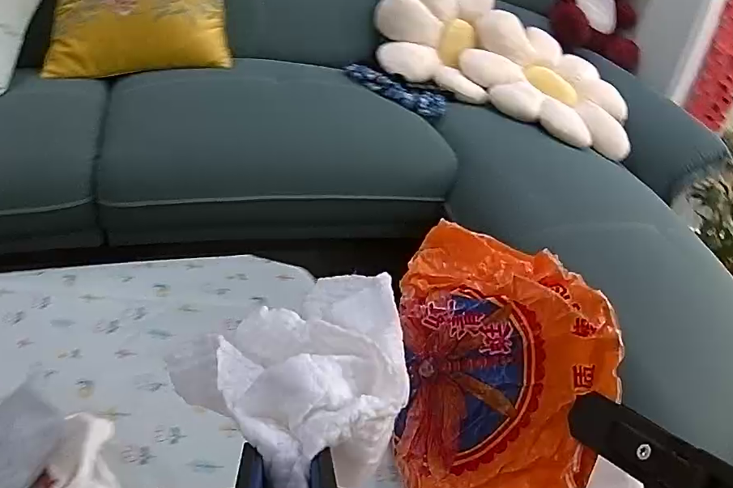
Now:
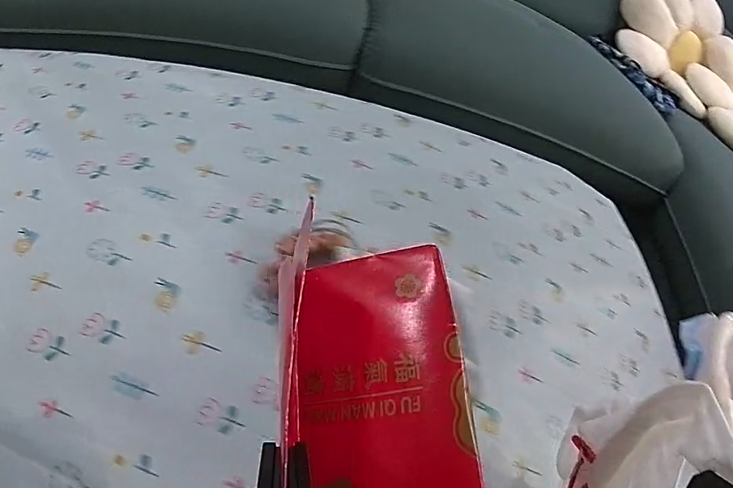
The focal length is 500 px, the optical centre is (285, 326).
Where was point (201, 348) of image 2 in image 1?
out of view
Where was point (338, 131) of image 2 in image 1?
[12, 314]
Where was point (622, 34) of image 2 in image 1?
[382, 50]
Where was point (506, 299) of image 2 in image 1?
[144, 429]
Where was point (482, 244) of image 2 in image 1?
[126, 382]
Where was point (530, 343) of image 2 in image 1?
[166, 463]
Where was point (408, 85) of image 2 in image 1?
[143, 198]
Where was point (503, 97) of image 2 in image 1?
[236, 176]
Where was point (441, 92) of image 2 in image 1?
[175, 194]
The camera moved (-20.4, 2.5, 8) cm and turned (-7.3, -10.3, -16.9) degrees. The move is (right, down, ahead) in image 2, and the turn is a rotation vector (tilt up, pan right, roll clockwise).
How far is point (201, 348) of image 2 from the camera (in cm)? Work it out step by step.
In image 1: out of view, so can't triangulate
Depth: about 25.5 cm
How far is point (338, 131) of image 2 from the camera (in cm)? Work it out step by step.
In image 1: (12, 314)
Lens distortion: too large to triangulate
Depth: about 38.0 cm
